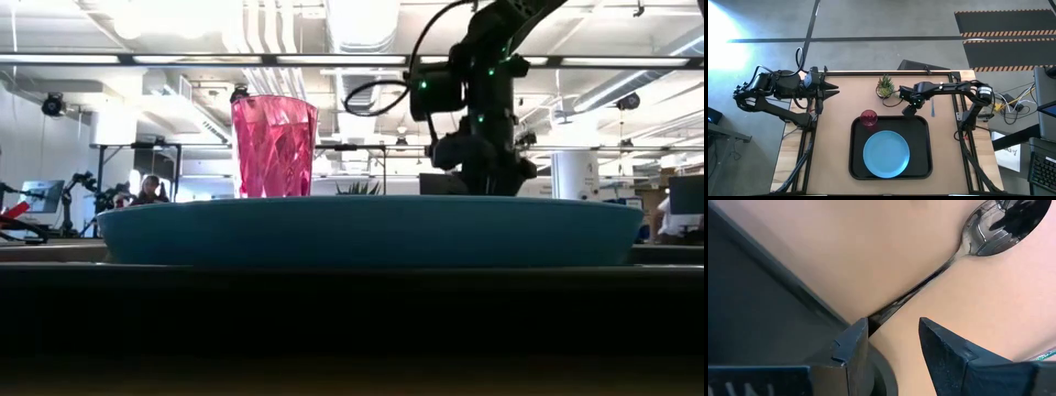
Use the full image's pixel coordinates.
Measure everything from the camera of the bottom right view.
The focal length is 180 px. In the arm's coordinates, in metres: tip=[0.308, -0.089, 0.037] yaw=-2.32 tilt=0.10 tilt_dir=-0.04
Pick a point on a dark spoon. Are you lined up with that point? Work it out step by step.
Dark spoon: pixel (991, 227)
Going straight down, the gripper lands at: (897, 302)
Offset right in the picture ≈ 0.070 m
Offset up in the picture ≈ 0.063 m
Picture right, in the arm's axes = (cos(yaw), sin(yaw)) = (cos(-2.32), sin(-2.32)) = (-0.681, -0.732)
Picture up, in the arm's axes = (-sin(yaw), cos(yaw)) = (0.732, -0.681)
Move = offset right × picture right + offset up × picture up = 0.070 × (-0.681, -0.732) + 0.063 × (0.732, -0.681) = (-0.002, -0.094) m
Goal = tip + move = (0.308, -0.089) + (-0.002, -0.094) = (0.306, -0.183) m
Length of the move = √((-0.002)² + (-0.094)²) = 0.094 m
Lined up (within 0.02 m)? 0.094 ≥ 0.02, so no
